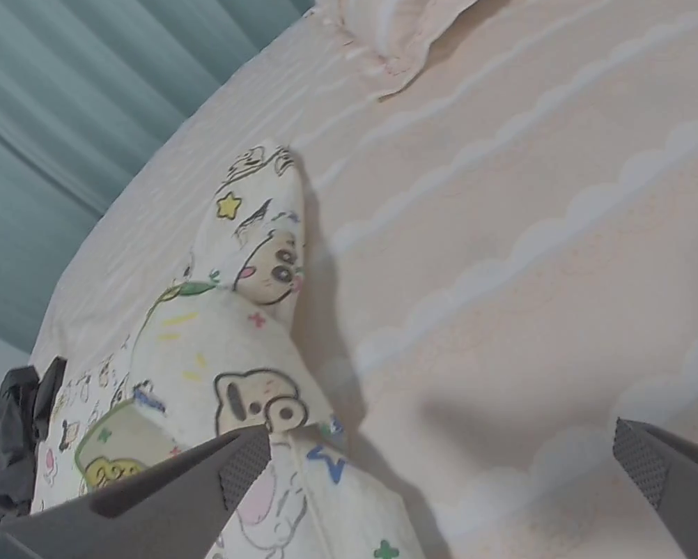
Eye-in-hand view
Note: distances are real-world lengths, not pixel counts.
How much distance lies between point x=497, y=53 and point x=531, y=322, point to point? Measured in 3D, the distance from point x=497, y=53 to point x=531, y=322 is 21.5 centimeters.
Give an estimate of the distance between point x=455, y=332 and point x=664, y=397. Point x=664, y=397 lies at a distance from point x=455, y=332 of about 8.1 centimeters.
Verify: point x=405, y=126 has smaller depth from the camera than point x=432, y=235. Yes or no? no
